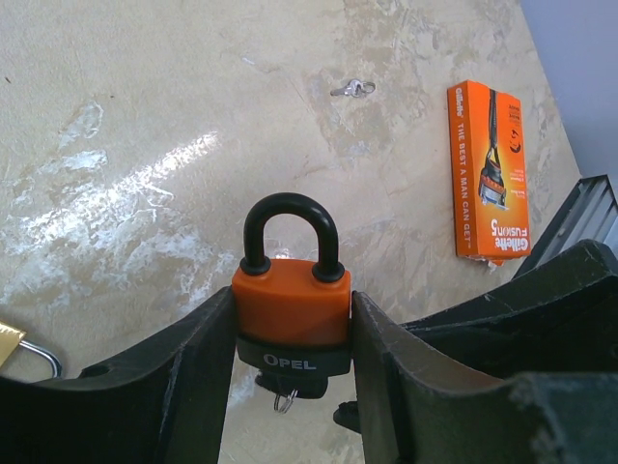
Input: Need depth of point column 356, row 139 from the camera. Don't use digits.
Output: thirty-two centimetres
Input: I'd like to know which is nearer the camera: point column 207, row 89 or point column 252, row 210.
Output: point column 252, row 210
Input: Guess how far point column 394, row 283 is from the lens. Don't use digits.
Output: thirty-three centimetres
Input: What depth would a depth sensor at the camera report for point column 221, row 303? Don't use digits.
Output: twelve centimetres
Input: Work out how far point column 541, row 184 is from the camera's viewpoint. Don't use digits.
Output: forty-nine centimetres
